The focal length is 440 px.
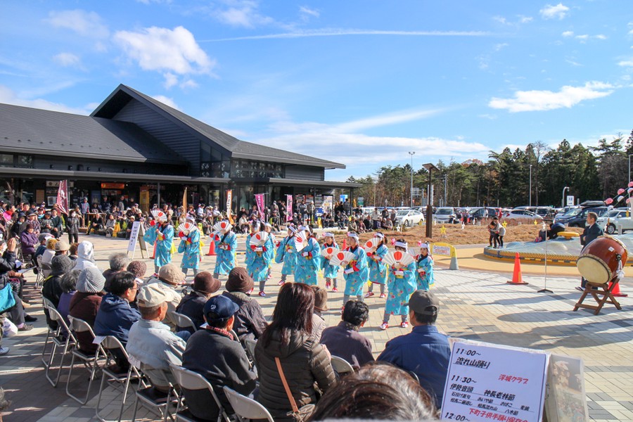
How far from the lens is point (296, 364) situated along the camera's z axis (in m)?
3.24

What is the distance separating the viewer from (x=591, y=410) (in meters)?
4.79

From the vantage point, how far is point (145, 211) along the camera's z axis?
26219 millimetres

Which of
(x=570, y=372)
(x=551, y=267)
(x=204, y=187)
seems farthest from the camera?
(x=204, y=187)

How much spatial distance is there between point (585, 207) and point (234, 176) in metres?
25.2

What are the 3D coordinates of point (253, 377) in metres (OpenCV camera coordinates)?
(-0.53, 1.41, 3.75)

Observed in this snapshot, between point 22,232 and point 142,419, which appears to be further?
point 22,232

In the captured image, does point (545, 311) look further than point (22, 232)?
No

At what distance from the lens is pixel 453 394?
2498 millimetres

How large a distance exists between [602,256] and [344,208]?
25.0 metres

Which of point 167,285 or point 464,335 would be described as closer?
point 167,285

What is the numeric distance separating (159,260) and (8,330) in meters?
5.95

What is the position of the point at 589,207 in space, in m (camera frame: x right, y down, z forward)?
(19.67, -0.23, 31.80)

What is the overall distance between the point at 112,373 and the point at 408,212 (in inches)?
1167

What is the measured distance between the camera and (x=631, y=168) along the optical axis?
5125cm

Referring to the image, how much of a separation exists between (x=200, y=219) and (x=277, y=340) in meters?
21.8

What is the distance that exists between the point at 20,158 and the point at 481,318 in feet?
77.9

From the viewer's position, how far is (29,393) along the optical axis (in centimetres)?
528

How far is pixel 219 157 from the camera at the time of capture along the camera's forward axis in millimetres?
29531

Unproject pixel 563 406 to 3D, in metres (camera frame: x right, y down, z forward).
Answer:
(1.36, 1.08, 2.43)

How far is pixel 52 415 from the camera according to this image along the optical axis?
15.5ft

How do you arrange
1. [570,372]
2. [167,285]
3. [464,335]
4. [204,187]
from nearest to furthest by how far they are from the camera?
1. [570,372]
2. [167,285]
3. [464,335]
4. [204,187]

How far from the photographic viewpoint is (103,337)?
4.75 metres
